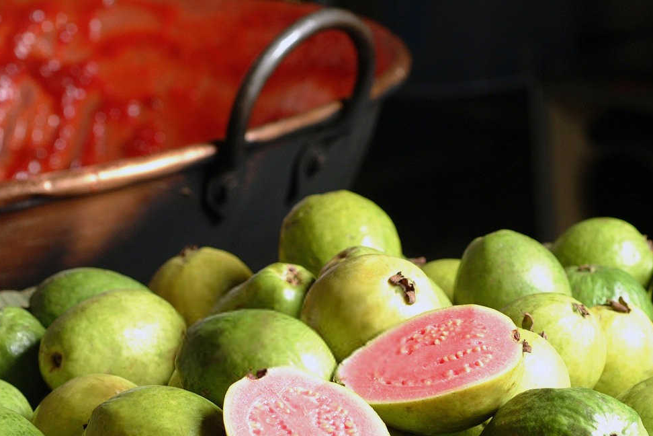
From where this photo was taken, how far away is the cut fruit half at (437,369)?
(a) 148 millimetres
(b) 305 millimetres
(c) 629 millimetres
c

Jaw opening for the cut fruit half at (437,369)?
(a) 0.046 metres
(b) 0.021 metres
a

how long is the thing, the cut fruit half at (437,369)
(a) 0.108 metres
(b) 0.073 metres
b

